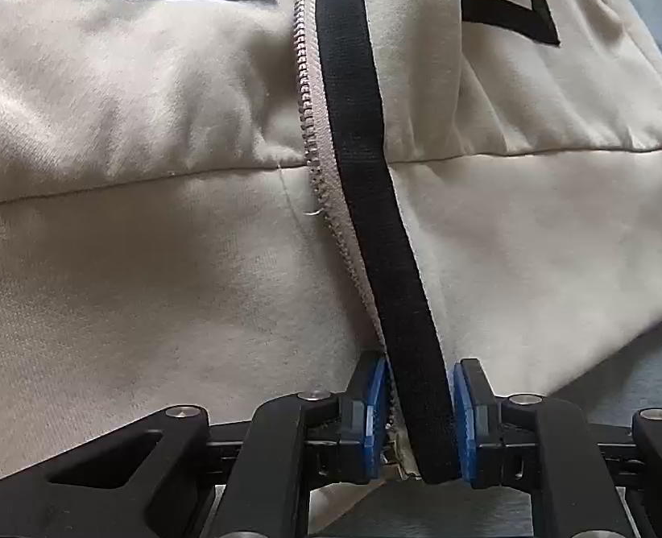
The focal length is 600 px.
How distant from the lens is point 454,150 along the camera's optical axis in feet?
0.60

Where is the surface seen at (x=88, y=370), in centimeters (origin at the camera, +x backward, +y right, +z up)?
(-11.2, -4.8, -2.0)

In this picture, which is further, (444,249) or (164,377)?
(444,249)

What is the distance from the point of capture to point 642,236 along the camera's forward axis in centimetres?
24.3

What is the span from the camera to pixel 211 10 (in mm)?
140

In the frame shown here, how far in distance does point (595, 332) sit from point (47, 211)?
17.8 cm

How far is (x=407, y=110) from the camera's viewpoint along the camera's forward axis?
15.8cm

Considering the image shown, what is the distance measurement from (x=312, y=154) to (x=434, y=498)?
0.344 ft

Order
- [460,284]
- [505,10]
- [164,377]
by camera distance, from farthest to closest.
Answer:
[505,10]
[460,284]
[164,377]

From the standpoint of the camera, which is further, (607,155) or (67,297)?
(607,155)

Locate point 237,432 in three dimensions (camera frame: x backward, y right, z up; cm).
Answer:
(-9.9, -1.6, -2.7)

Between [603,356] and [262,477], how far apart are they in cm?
16.2

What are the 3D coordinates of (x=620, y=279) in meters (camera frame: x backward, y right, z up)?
(-0.221, 0.114, -0.005)

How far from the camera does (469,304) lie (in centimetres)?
17.0

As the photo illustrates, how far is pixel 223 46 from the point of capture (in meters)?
0.14

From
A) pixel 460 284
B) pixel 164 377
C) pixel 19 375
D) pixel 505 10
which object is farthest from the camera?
pixel 505 10

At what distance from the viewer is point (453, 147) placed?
18.4 centimetres

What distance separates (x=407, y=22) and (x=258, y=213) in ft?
0.21

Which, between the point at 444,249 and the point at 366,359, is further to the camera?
the point at 444,249

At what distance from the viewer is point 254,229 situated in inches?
5.52

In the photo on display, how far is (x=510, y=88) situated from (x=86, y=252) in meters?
0.17

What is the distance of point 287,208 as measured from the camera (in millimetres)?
148

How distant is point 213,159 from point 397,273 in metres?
0.05
